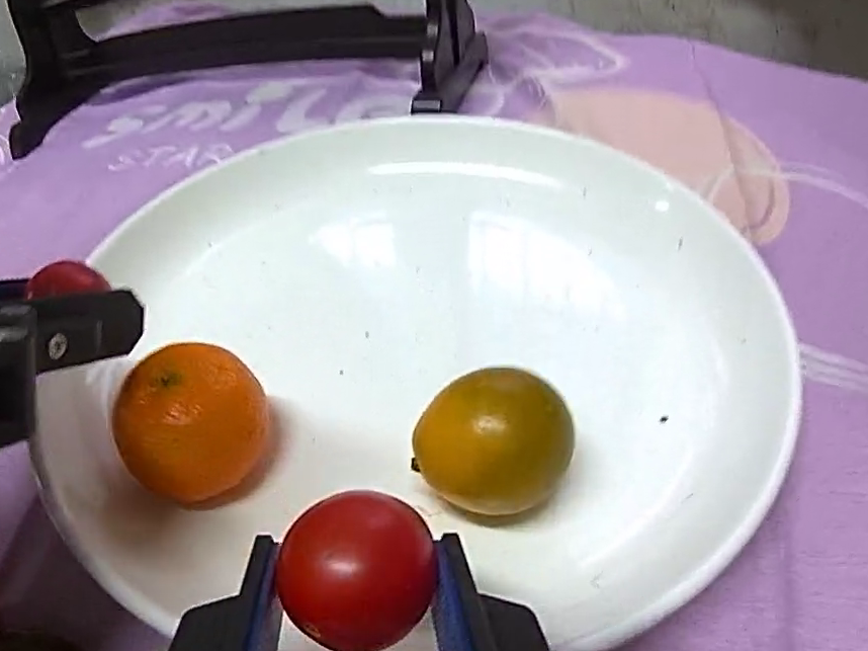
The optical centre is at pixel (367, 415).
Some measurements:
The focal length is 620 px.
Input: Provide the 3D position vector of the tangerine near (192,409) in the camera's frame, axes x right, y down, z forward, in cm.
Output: (-4.5, 0.3, 16.0)
